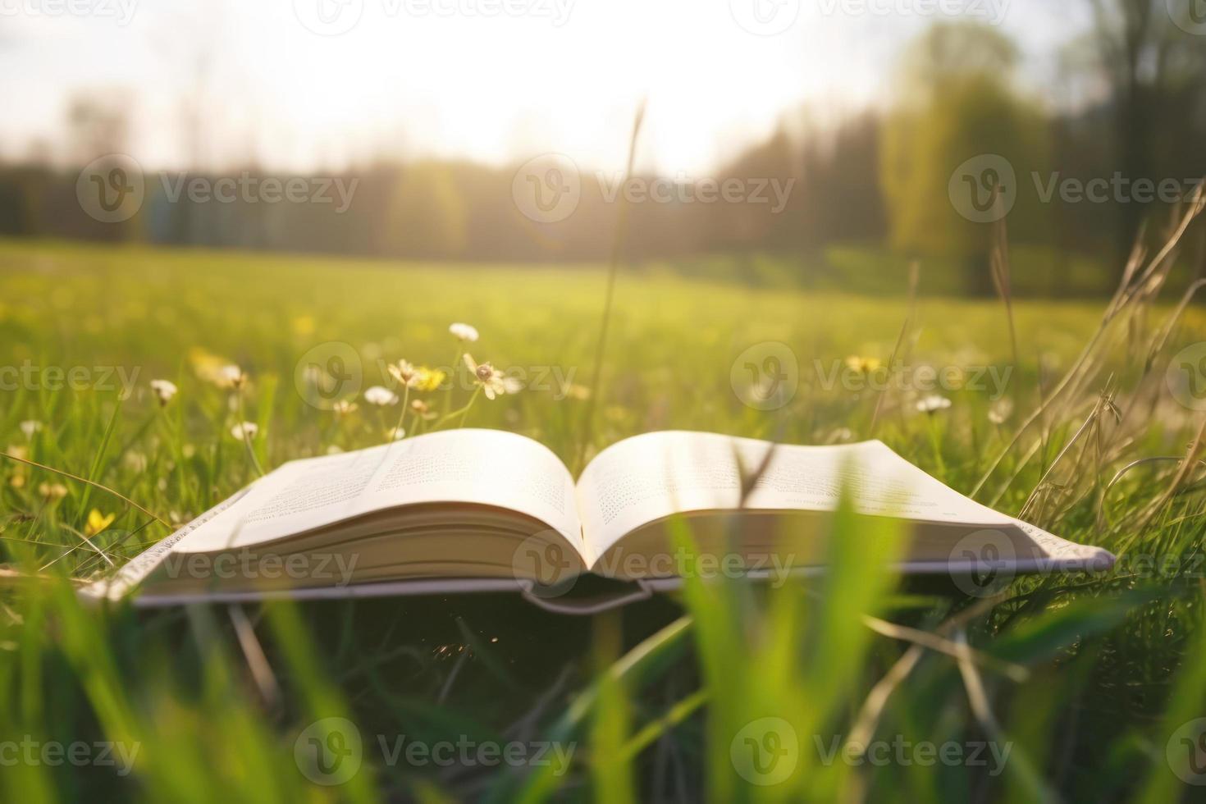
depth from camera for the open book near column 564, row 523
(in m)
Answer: It's about 0.336 m away.
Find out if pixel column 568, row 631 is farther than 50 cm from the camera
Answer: no
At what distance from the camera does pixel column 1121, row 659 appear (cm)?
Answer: 33.4 cm.
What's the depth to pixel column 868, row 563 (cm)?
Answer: Approximately 21.2 cm.
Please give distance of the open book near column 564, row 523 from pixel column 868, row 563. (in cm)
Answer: ~13.8 cm
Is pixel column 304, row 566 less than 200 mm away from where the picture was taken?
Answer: no
